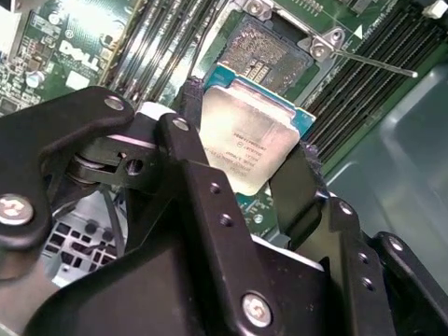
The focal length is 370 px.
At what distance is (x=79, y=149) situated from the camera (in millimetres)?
90

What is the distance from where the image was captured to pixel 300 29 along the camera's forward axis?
0.711 feet

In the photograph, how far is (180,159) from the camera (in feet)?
0.306

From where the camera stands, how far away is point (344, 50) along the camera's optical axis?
0.737 feet

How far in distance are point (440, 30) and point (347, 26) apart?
50 mm

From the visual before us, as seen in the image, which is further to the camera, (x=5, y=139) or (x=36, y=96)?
(x=36, y=96)

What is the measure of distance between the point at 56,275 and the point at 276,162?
16.5 cm

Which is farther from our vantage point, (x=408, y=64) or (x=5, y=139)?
(x=408, y=64)

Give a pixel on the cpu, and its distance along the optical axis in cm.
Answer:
[249,135], 14.6 cm

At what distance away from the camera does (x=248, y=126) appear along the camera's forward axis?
0.470 ft

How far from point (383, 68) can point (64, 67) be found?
0.666ft

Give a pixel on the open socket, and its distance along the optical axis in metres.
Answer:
(272,51), 0.225 metres

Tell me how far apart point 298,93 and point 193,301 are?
19.6 cm

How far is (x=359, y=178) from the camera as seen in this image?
9.75 inches

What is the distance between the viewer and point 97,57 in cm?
23.2

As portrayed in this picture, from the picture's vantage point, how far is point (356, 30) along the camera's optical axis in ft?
0.714

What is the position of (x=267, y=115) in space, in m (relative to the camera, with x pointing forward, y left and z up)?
(0.141, -0.016, 0.020)

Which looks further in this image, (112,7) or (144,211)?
(112,7)

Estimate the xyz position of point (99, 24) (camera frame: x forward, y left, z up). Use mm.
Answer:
(220, 76, 87)
